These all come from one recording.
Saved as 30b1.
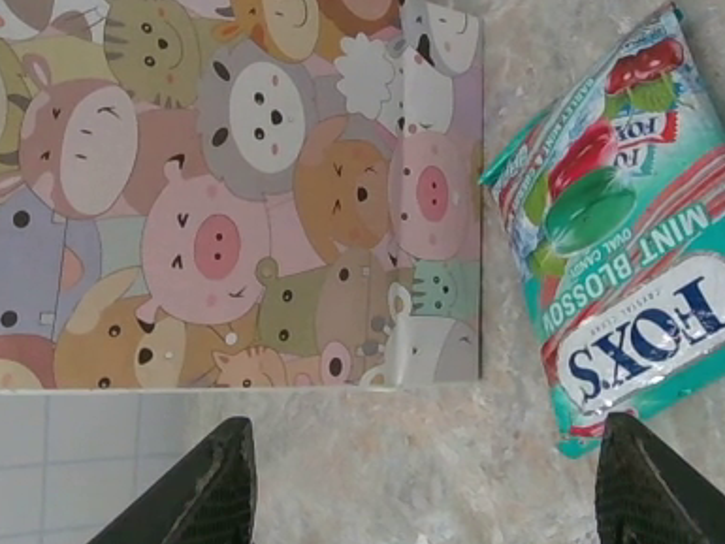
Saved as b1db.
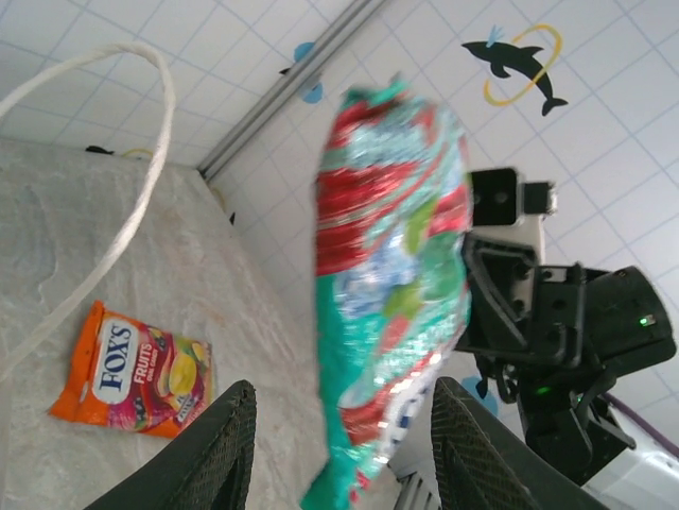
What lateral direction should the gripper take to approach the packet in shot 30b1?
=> right
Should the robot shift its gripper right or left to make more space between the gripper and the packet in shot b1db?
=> right
